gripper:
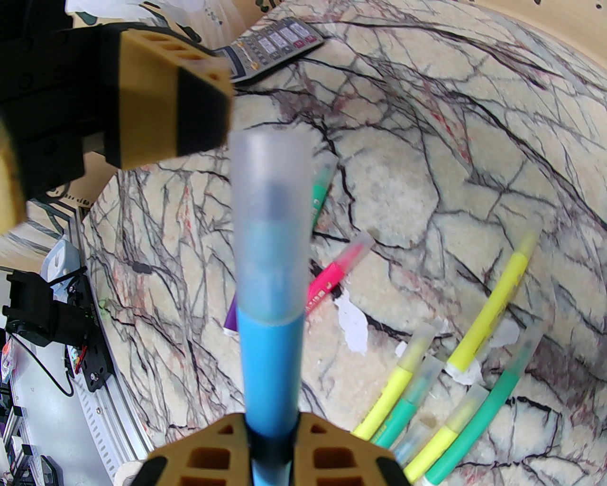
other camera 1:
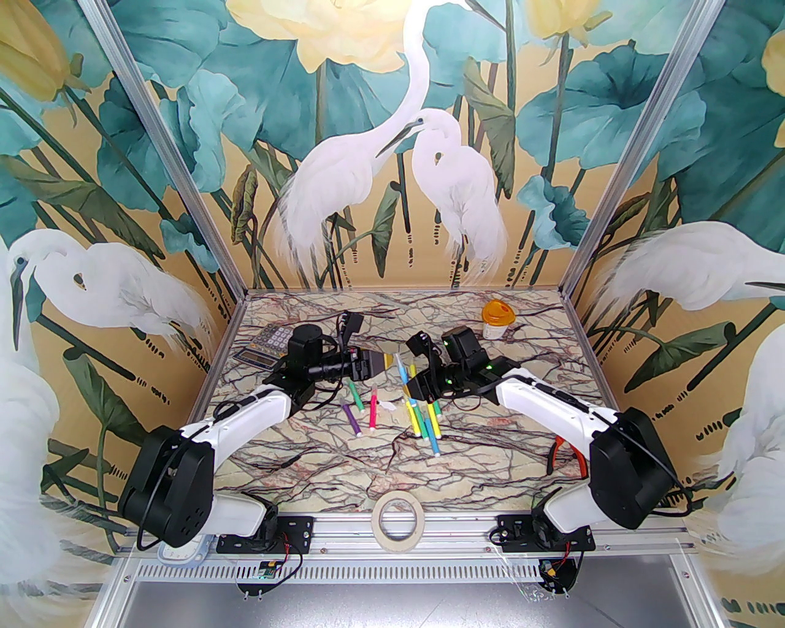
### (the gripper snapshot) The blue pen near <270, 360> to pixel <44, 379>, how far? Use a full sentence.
Taking depth into account, the blue pen near <270, 360> and pixel <44, 379> are 64.5 centimetres apart.

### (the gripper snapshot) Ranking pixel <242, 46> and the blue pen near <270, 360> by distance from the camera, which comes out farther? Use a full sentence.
Depth comparison of pixel <242, 46> and the blue pen near <270, 360>: the farther is pixel <242, 46>.

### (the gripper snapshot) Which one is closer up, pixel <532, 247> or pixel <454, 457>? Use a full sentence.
Between pixel <532, 247> and pixel <454, 457>, the one more in the foreground is pixel <454, 457>.

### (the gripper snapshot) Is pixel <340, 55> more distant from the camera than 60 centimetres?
no

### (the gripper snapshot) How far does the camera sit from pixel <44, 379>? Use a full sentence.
Pixel <44, 379> is at a depth of 45.6 centimetres.

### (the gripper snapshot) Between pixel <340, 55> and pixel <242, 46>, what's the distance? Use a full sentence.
The 3D distance between pixel <340, 55> and pixel <242, 46> comes to 17.6 centimetres.

